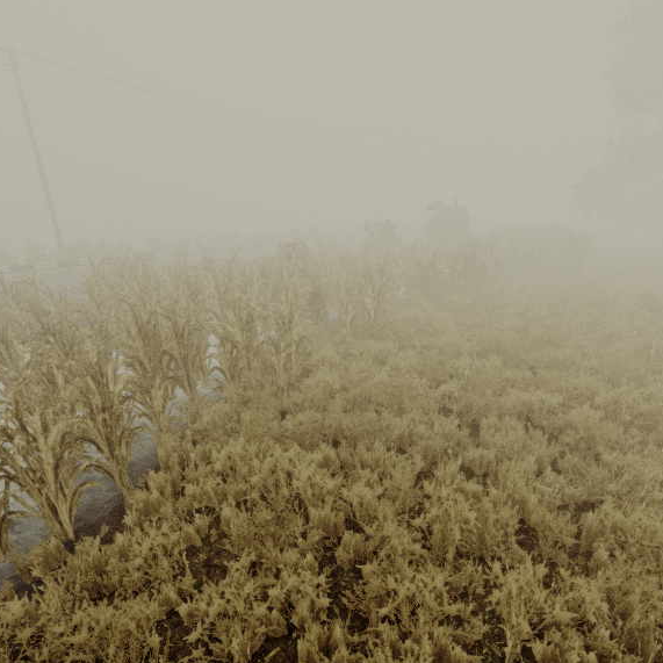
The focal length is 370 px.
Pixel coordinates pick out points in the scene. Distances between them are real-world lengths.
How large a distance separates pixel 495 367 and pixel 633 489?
2.89 m

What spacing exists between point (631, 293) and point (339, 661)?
44.0 ft

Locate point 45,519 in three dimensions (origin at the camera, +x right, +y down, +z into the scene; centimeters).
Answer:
(-294, 194, 382)

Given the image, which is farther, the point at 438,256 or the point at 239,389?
the point at 438,256

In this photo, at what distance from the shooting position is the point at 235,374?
20.8 ft

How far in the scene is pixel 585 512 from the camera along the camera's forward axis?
12.5ft

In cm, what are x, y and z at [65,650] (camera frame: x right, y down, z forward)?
(-200, 241, 277)

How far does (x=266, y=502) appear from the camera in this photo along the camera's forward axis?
432cm

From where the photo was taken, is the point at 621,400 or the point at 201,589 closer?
the point at 201,589

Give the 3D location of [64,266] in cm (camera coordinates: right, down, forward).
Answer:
(-1433, -346, 2028)

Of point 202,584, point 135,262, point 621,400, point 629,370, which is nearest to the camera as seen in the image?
point 202,584

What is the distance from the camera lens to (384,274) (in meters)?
12.9

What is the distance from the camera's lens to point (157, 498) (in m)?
4.11

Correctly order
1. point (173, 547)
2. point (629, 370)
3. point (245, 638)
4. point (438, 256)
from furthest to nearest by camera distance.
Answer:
point (438, 256) > point (629, 370) > point (173, 547) > point (245, 638)

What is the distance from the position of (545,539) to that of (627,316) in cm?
842

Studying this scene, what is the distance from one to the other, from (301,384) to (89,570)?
364 centimetres

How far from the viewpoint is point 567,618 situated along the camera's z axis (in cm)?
252

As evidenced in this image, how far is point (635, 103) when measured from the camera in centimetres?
2088

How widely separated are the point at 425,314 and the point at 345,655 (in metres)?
8.23

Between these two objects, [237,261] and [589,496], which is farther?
[237,261]

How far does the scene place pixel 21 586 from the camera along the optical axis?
11.4ft

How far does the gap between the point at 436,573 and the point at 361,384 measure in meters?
3.64
